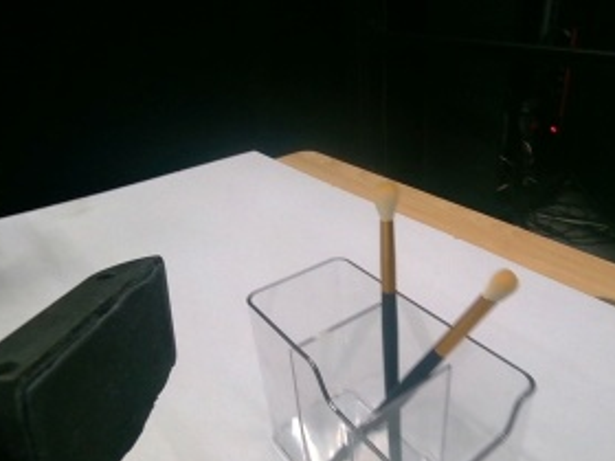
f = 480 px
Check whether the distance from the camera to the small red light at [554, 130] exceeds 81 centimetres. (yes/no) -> Yes
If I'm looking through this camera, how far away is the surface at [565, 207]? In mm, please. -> 1894 millimetres
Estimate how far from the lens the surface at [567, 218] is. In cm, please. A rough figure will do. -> 182 centimetres
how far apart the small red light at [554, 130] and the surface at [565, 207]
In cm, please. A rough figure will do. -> 32 centimetres
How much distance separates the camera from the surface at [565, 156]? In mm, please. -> 1939 millimetres
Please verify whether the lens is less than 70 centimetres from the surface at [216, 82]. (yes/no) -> No
